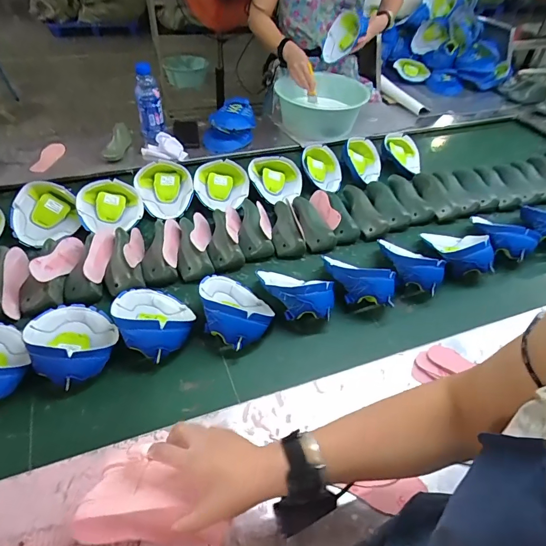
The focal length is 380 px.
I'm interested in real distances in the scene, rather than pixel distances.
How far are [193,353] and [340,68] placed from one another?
1297 millimetres

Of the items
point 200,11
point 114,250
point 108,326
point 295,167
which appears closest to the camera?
point 108,326

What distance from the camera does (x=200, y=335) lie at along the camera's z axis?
2.365ft

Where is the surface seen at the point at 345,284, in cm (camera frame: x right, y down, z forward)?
(14.5, 2.4, 76.2)

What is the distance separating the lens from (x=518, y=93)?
1.729 meters

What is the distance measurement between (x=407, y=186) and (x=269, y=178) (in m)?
0.379

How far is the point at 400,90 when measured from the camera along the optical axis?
1682mm

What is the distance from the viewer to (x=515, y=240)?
88.7cm

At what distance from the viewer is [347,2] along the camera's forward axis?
1.338 meters

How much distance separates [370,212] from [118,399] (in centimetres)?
71.4

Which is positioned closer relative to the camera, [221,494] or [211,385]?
[221,494]

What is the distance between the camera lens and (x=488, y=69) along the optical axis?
1697mm

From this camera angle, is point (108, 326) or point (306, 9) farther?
point (306, 9)

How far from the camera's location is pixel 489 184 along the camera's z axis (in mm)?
1139

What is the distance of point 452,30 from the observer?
1739 millimetres

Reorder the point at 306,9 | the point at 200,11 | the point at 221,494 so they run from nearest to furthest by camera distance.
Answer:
the point at 221,494, the point at 306,9, the point at 200,11

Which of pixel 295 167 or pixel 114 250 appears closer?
pixel 114 250

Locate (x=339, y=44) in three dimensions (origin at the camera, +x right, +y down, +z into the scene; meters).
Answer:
(0.241, -0.834, 1.399)

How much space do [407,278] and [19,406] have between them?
2.409 feet

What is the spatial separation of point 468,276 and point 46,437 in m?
0.879

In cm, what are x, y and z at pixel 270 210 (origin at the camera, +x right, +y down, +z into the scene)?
(-0.8, -16.6, 100.8)

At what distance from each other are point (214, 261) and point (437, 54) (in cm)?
167.4

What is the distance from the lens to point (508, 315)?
78.6cm
